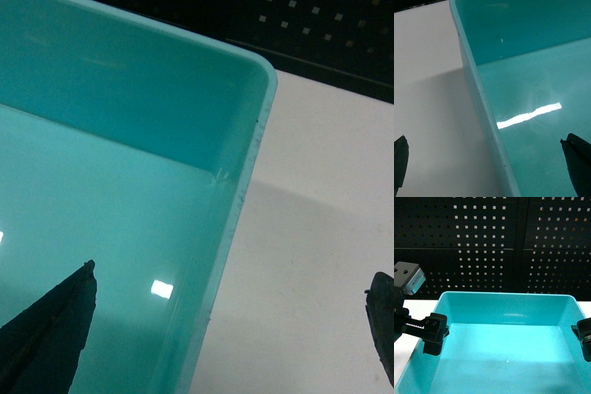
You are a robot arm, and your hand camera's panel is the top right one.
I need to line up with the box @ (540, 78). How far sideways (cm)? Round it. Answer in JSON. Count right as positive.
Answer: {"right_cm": 7}
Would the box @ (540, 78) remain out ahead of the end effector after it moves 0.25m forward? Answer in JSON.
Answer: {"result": false}
